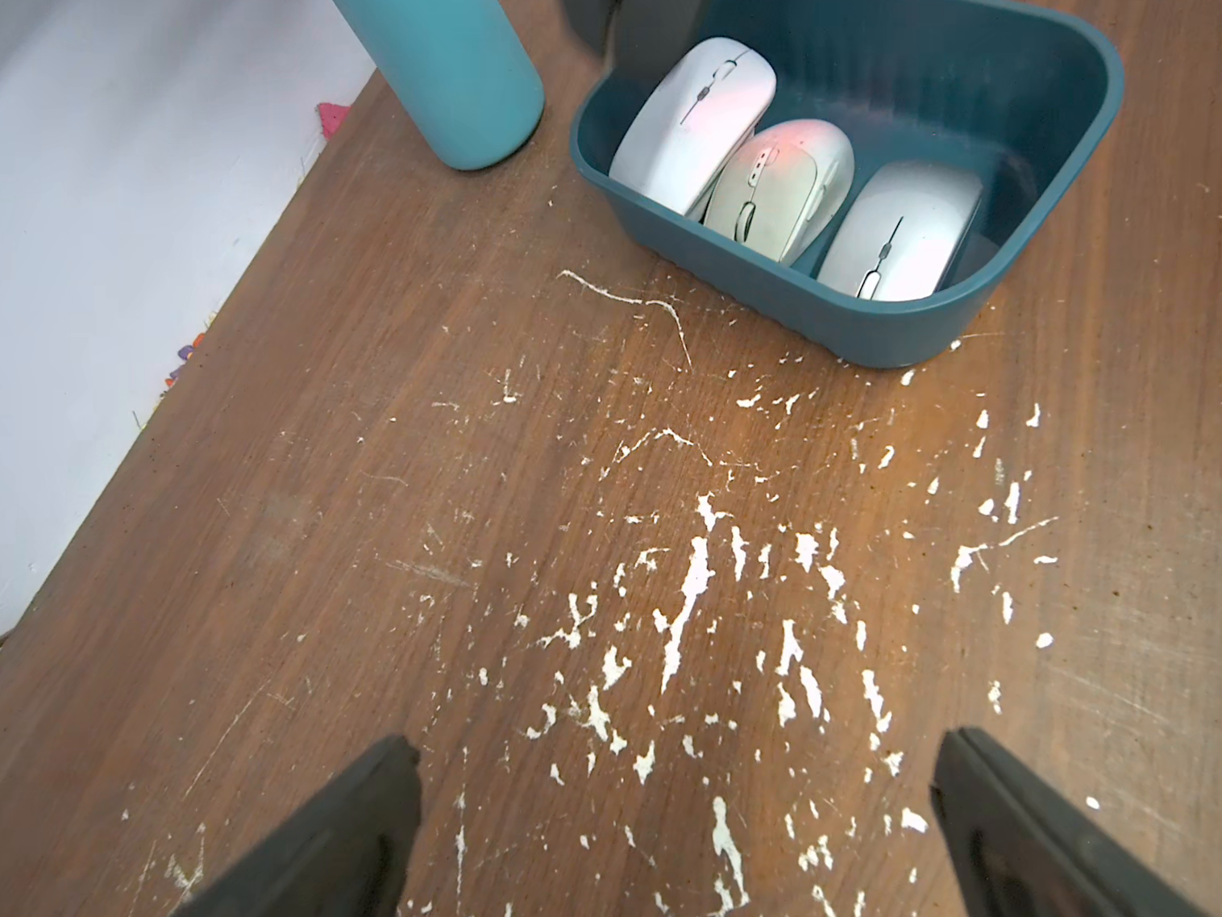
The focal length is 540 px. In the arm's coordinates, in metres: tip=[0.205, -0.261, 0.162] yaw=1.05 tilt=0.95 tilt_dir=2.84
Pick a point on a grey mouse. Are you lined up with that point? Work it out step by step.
Grey mouse: pixel (894, 249)
Spot straight below the gripper: (771, 741)
Offset right in the image ~ 0.080 m
Offset up in the image ~ 0.200 m
Image right, in the arm's axes = (cos(yaw), sin(yaw)) = (cos(1.05), sin(1.05)) = (0.498, 0.867)
Image up, in the arm's axes = (-sin(yaw), cos(yaw)) = (-0.867, 0.498)
Move = offset right * image right + offset up * image up = 0.080 * (0.498, 0.867) + 0.200 * (-0.867, 0.498) = (-0.134, 0.169) m
Goal = tip + move = (0.205, -0.261) + (-0.134, 0.169) = (0.071, -0.092) m
Distance to move = sqrt((-0.134)**2 + 0.169**2) = 0.216 m
Lined up (within 0.02 m)? 0.216 >= 0.02, so no
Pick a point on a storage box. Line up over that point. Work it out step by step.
Storage box: pixel (969, 81)
Spot straight below the gripper: (771, 741)
Offset right in the image ~ 0.131 m
Offset up in the image ~ 0.286 m
Image right, in the arm's axes = (cos(yaw), sin(yaw)) = (cos(1.05), sin(1.05)) = (0.498, 0.867)
Image up, in the arm's axes = (-sin(yaw), cos(yaw)) = (-0.867, 0.498)
Move = offset right * image right + offset up * image up = 0.131 * (0.498, 0.867) + 0.286 * (-0.867, 0.498) = (-0.183, 0.256) m
Goal = tip + move = (0.205, -0.261) + (-0.183, 0.256) = (0.022, -0.005) m
Distance to move = sqrt((-0.183)**2 + 0.256**2) = 0.315 m
Lined up already (within 0.02 m)? 0.315 >= 0.02, so no
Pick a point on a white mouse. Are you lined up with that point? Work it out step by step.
White mouse: pixel (700, 114)
Spot straight below the gripper: (771, 741)
Offset right in the image ~ -0.006 m
Offset up in the image ~ 0.290 m
Image right, in the arm's axes = (cos(yaw), sin(yaw)) = (cos(1.05), sin(1.05)) = (0.498, 0.867)
Image up, in the arm's axes = (-sin(yaw), cos(yaw)) = (-0.867, 0.498)
Move = offset right * image right + offset up * image up = -0.006 * (0.498, 0.867) + 0.290 * (-0.867, 0.498) = (-0.254, 0.139) m
Goal = tip + move = (0.205, -0.261) + (-0.254, 0.139) = (-0.049, -0.122) m
Distance to move = sqrt((-0.254)**2 + 0.139**2) = 0.290 m
Lined up (within 0.02 m)? 0.290 >= 0.02, so no
